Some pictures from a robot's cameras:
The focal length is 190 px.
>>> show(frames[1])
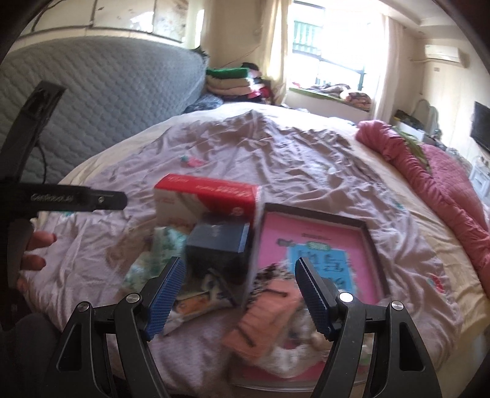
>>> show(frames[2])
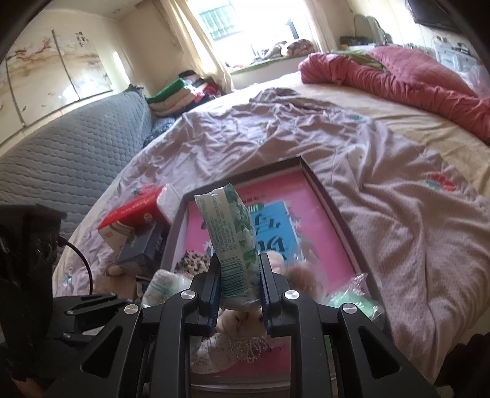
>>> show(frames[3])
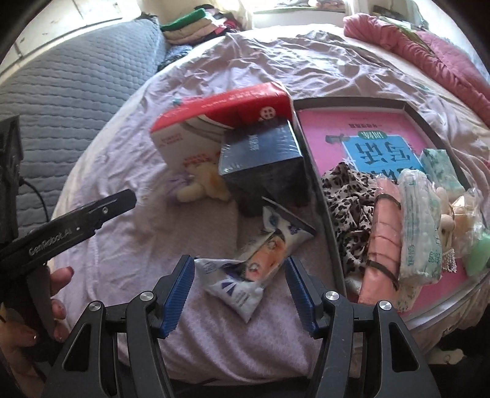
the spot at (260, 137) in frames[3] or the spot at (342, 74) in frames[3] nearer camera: spot at (260, 137) in frames[3]
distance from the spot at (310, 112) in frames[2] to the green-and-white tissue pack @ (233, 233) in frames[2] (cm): 56.0
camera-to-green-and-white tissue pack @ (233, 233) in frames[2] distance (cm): 10.3
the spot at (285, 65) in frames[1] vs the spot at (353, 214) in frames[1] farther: spot at (285, 65) in frames[1]
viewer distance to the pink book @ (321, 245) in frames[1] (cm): 31.3
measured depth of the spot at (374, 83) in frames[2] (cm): 48.2
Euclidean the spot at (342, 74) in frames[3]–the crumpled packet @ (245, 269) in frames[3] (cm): 50.1
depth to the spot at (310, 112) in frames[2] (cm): 50.9
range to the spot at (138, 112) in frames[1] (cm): 77.2
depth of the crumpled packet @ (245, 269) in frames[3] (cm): 14.8
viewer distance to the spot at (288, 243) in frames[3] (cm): 15.6
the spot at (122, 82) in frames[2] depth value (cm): 145.9
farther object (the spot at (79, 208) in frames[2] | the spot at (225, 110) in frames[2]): spot at (225, 110) in frames[2]
